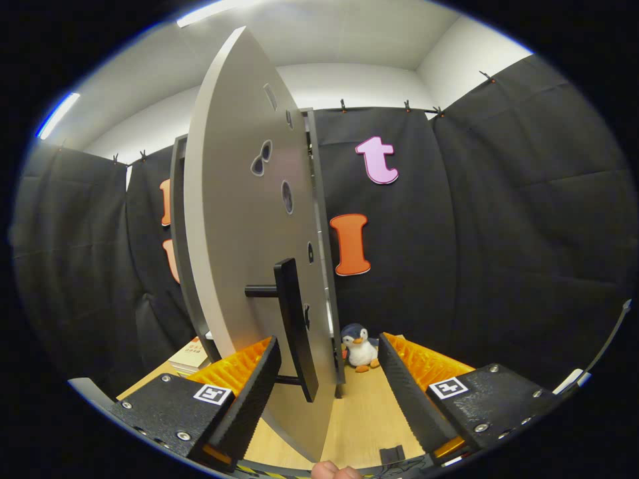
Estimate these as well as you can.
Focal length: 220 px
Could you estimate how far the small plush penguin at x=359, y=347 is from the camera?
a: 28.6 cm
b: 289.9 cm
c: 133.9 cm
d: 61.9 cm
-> d
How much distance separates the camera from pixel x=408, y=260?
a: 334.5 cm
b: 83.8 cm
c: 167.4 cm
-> b
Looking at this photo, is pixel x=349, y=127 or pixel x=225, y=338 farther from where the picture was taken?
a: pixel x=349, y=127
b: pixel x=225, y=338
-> a
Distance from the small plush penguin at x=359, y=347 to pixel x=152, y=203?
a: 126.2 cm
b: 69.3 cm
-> a
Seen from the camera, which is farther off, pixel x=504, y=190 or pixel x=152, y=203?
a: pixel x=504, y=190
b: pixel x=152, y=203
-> b
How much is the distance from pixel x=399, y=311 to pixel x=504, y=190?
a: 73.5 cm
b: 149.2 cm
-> a
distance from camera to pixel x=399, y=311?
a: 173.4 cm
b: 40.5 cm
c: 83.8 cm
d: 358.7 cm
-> c
